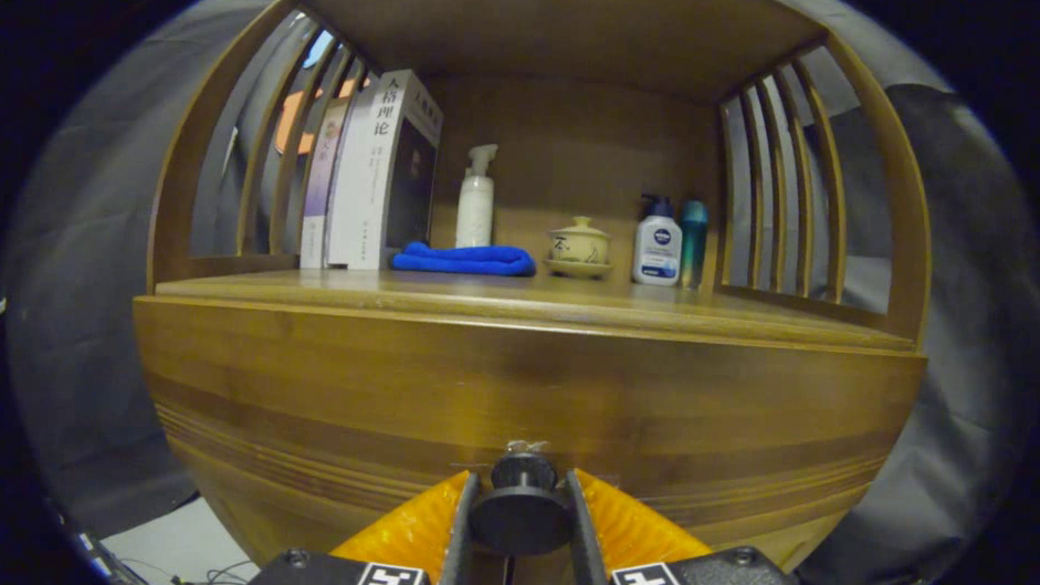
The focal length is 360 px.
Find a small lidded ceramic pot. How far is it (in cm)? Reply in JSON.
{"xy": [579, 247], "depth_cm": 38.8}
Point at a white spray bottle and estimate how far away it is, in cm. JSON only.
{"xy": [475, 197], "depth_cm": 40.7}
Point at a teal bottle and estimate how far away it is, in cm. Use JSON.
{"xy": [693, 241], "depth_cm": 43.0}
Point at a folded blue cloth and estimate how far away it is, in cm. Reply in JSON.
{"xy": [464, 259], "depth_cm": 33.2}
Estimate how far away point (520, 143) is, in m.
0.426
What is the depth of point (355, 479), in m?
0.147
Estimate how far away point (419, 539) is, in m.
0.089
